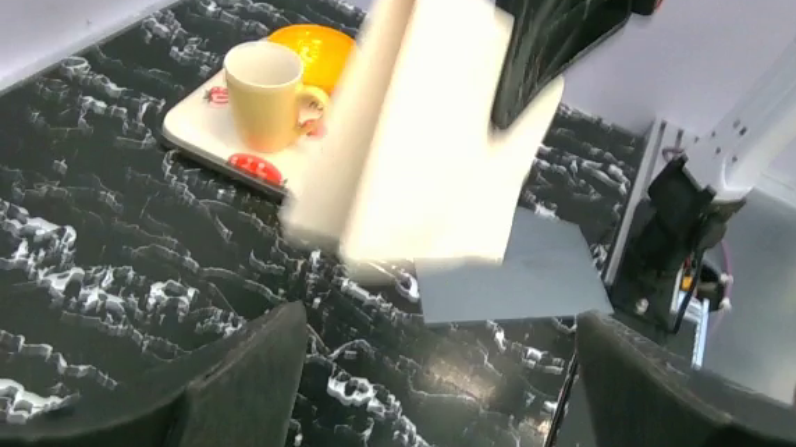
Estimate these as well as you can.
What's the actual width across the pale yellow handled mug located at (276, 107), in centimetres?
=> About 9.3 cm
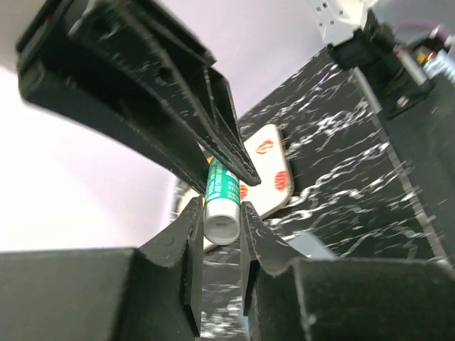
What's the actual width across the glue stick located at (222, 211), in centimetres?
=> About 1.7 cm
